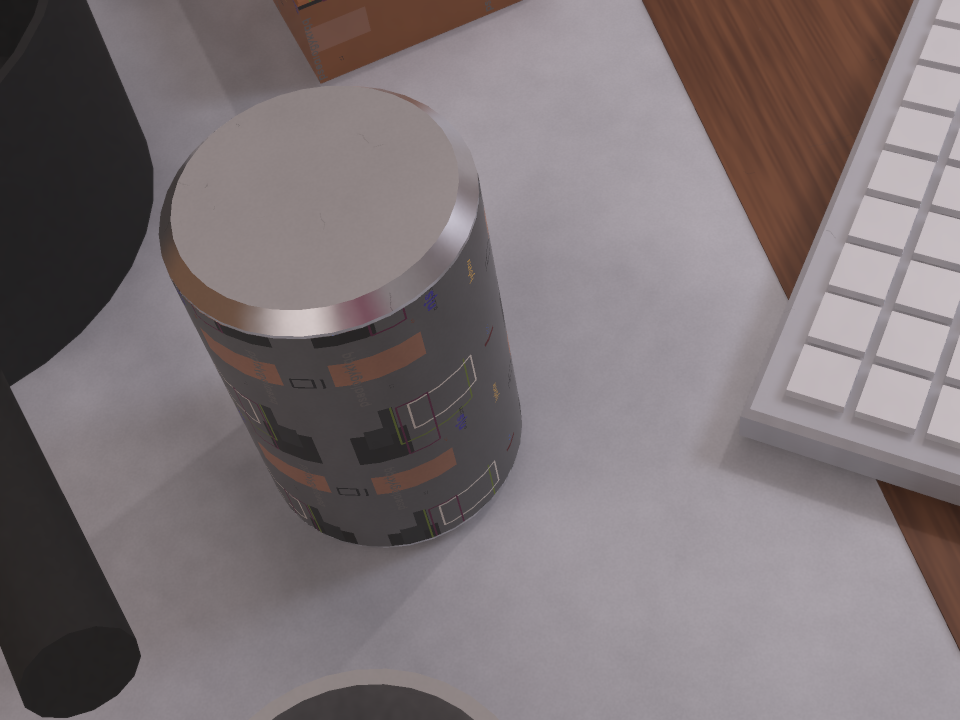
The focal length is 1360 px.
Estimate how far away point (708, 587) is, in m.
0.359
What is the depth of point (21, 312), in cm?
40.8
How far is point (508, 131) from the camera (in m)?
0.459
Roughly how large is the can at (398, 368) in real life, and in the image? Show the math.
Real size ≈ 12.5 cm
Endpoints: (262, 102), (473, 515)
Size in pixels = √((473 - 262)² + (515 - 102)²) = 464 px
